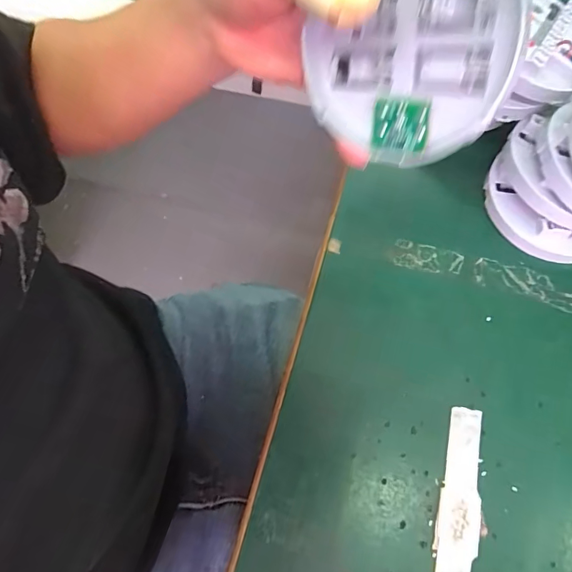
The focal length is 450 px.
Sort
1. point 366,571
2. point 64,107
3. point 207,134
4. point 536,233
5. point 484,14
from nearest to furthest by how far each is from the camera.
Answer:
1. point 484,14
2. point 366,571
3. point 536,233
4. point 64,107
5. point 207,134

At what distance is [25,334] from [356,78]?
0.22 m

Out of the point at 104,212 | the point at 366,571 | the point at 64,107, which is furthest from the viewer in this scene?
the point at 104,212

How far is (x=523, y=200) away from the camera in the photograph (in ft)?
0.98

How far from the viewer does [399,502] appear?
10.33 inches

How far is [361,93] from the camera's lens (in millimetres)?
205

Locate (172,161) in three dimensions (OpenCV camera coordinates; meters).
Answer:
(-0.134, -0.153, 0.552)

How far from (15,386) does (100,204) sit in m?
0.36

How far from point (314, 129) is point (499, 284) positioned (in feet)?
0.87

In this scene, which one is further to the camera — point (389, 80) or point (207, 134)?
point (207, 134)

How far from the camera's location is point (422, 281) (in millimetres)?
307

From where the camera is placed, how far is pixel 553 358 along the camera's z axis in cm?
27.6

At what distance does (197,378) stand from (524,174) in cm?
32.2

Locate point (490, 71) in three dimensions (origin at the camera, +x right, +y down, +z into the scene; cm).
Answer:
(8.5, -8.9, 16.8)

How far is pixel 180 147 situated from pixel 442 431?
16.88 inches

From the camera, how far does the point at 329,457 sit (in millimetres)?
276

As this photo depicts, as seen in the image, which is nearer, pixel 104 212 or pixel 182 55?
pixel 182 55

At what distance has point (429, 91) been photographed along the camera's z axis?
18.4cm

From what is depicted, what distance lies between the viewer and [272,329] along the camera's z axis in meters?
0.47

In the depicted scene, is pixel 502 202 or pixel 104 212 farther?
pixel 104 212

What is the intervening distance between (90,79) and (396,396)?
0.989 feet

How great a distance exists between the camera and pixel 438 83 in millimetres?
181

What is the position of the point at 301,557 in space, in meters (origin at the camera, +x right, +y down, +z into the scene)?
(0.010, 0.143, 0.261)
